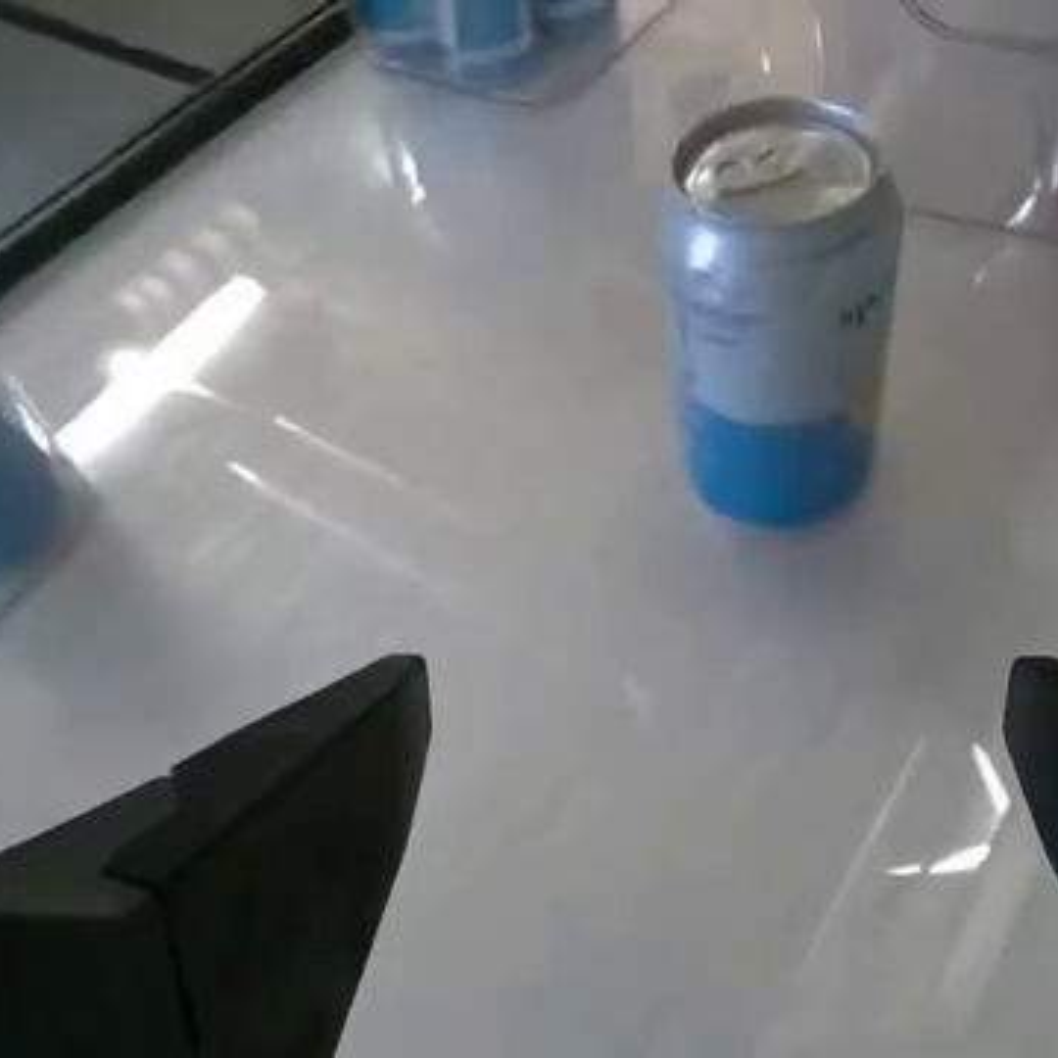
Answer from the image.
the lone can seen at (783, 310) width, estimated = 0.062 m
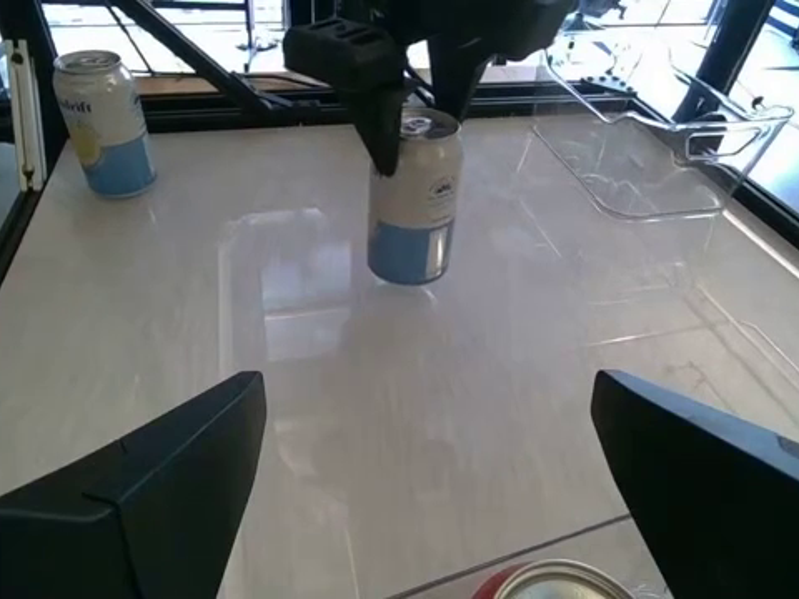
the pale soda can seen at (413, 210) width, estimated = 0.061 m
